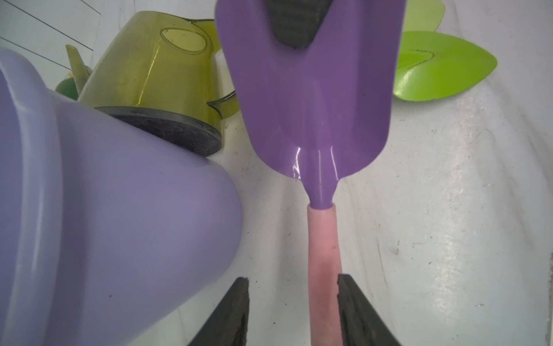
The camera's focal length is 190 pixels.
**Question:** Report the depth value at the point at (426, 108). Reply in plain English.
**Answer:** The z-distance from the camera to the point at (426, 108) is 0.188 meters.

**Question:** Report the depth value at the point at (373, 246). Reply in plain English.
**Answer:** The z-distance from the camera to the point at (373, 246) is 0.189 meters.

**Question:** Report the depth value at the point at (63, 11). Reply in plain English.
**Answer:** The z-distance from the camera to the point at (63, 11) is 0.382 meters.

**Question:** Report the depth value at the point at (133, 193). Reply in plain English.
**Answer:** The z-distance from the camera to the point at (133, 193) is 0.109 meters.

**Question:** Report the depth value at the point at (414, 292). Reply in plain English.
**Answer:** The z-distance from the camera to the point at (414, 292) is 0.175 meters.

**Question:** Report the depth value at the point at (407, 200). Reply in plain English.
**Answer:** The z-distance from the camera to the point at (407, 200) is 0.184 meters.

